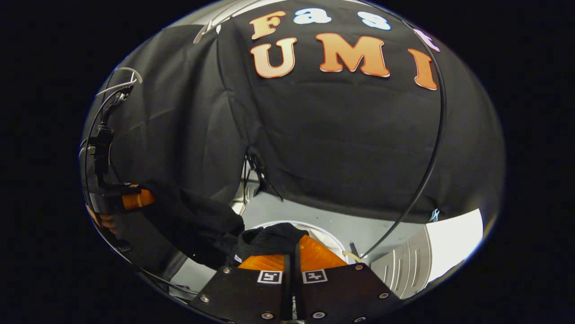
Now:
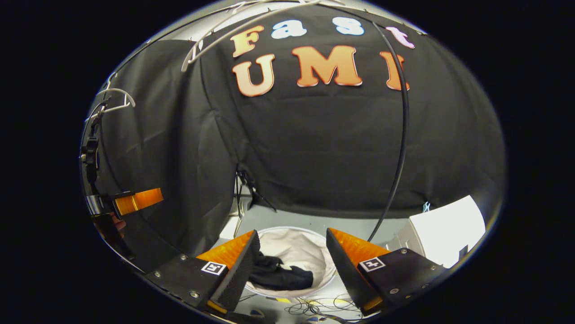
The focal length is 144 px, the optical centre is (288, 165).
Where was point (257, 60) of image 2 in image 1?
[277, 42]
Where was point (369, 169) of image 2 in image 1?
[386, 167]
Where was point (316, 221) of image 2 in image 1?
[323, 216]
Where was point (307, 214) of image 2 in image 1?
[314, 207]
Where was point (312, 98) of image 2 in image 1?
[334, 85]
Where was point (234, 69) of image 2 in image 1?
[252, 50]
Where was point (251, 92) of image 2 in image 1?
[269, 74]
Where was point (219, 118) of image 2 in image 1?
[233, 99]
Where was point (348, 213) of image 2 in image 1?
[357, 210]
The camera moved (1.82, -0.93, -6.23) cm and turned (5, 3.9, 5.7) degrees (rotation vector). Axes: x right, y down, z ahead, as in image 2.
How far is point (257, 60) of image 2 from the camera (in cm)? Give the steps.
Match in image 1: (277, 42)
Lens distortion: too large to triangulate
Estimated depth ≈ 68.6 cm
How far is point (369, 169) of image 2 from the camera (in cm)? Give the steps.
Match in image 1: (386, 167)
Lens distortion: too large to triangulate
Estimated depth ≈ 78.9 cm
